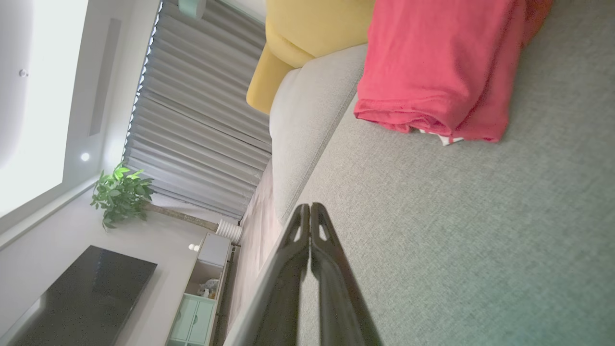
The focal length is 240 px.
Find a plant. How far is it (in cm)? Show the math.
Location: (120, 194)
Edge pixels: (116, 223), (128, 168)
Apparent size = √((128 - 116)² + (223 - 168)²) = 56 px
Real size ≈ 71.2 cm
Depth = focal length × real size / apparent size = 240 × 71.2 / 56 = 305.1 cm
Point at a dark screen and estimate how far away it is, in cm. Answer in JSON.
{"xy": [87, 298], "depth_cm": 197.9}
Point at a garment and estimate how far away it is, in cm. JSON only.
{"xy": [442, 67], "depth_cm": 14.7}
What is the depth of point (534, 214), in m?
0.110
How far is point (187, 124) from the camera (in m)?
3.418
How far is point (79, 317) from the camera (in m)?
1.838
